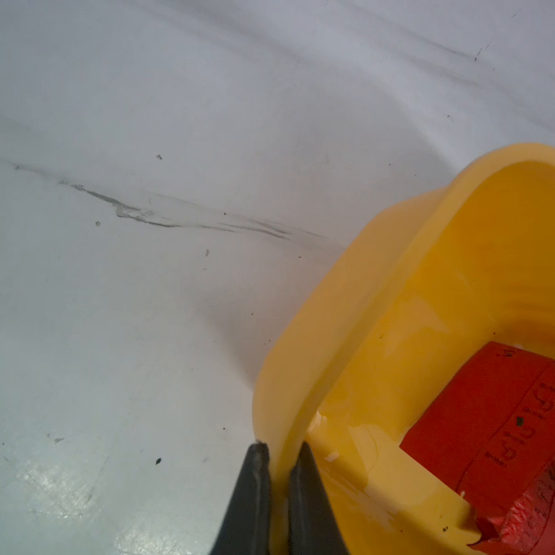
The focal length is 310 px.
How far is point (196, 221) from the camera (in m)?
0.165
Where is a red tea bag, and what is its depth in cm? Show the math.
Pixel: (496, 438)
Opposite edges: (475, 516), (537, 355)
Apparent size = sqrt((537 - 475)**2 + (516 - 355)**2) = 173 px
Real size ~ 8.4 cm
Depth = focal length * real size / apparent size = 310 * 8.4 / 173 = 15.1 cm
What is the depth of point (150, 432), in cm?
15.2
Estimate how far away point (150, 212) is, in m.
0.159
